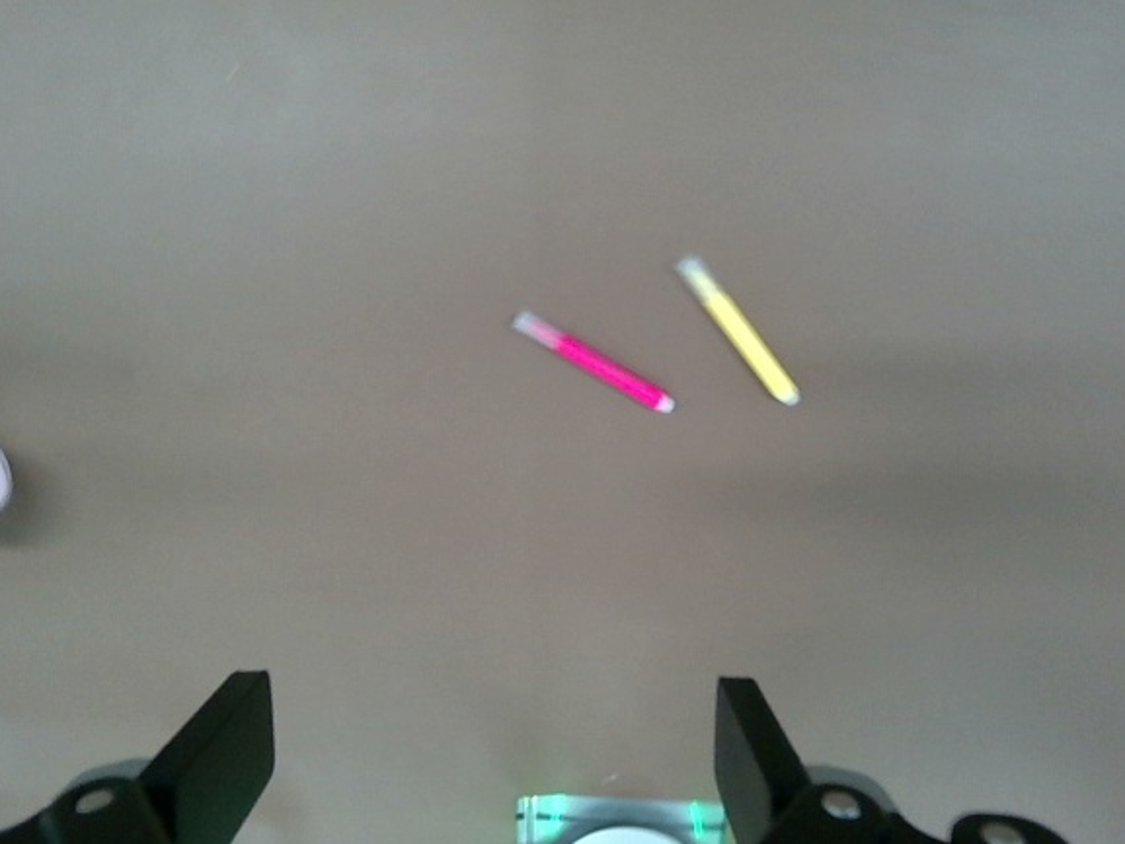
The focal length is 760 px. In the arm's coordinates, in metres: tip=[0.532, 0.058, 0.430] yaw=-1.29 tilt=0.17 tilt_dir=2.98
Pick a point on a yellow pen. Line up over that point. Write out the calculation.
Yellow pen: pixel (726, 314)
Going straight down, the gripper lands at: (572, 349)
Offset right in the image ≈ 0.113 m
Offset up in the image ≈ 0.027 m
Image right, in the arm's axes = (cos(yaw), sin(yaw)) = (cos(-1.29), sin(-1.29)) = (0.277, -0.961)
Image up, in the arm's axes = (-sin(yaw), cos(yaw)) = (0.961, 0.277)
Move = offset right * image right + offset up * image up = 0.113 * (0.277, -0.961) + 0.027 * (0.961, 0.277) = (0.057, -0.101) m
Target = tip + move = (0.532, 0.058) + (0.057, -0.101) = (0.589, -0.043) m
Distance to move = sqrt(0.057^2 + (-0.101)^2) = 0.116 m
Lined up before the move (within 0.02 m)? 0.116 >= 0.02, so no
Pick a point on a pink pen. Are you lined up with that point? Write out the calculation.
Pink pen: pixel (531, 324)
Going straight down, the gripper lands at: (572, 349)
Offset right in the image ≈ -0.031 m
Offset up in the image ≈ 0.018 m
Image right, in the arm's axes = (cos(yaw), sin(yaw)) = (cos(-1.29), sin(-1.29)) = (0.277, -0.961)
Image up, in the arm's axes = (-sin(yaw), cos(yaw)) = (0.961, 0.277)
Move = offset right * image right + offset up * image up = -0.031 * (0.277, -0.961) + 0.018 * (0.961, 0.277) = (0.009, 0.035) m
Target = tip + move = (0.532, 0.058) + (0.009, 0.035) = (0.541, 0.093) m
Distance to move = sqrt(0.009^2 + 0.035^2) = 0.036 m
Lined up (within 0.02 m)? 0.036 >= 0.02, so no
